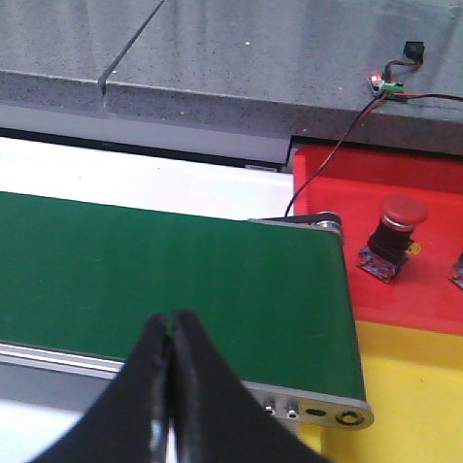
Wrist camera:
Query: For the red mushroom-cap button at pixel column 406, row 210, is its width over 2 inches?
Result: No.
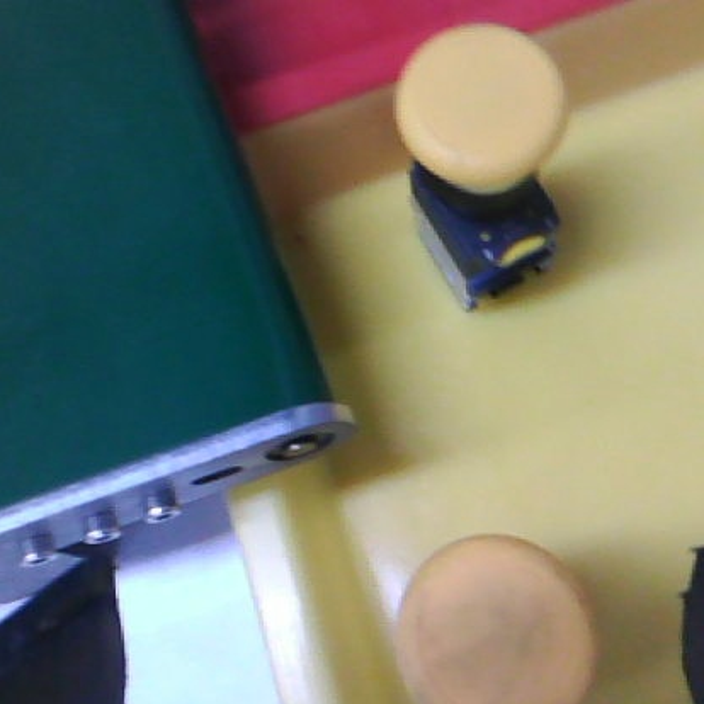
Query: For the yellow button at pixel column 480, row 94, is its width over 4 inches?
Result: No.
